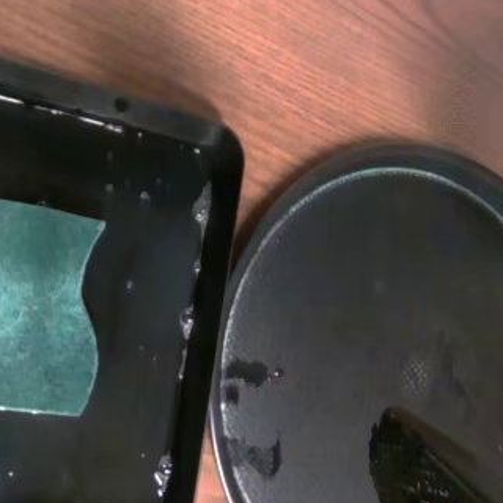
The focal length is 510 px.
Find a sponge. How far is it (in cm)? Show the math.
Location: (33, 239)
Opposite edges: (26, 411), (39, 206)
Size in the image = sqrt((39 - 26)^2 + (411 - 206)^2) = 205 px
Actual size: about 11.4 cm
Distance from the camera = focal length * actual size / size in the image = 510 * 11.4 / 205 = 28.4 cm
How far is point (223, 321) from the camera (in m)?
0.320
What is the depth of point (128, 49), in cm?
35.3
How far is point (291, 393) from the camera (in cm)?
35.5
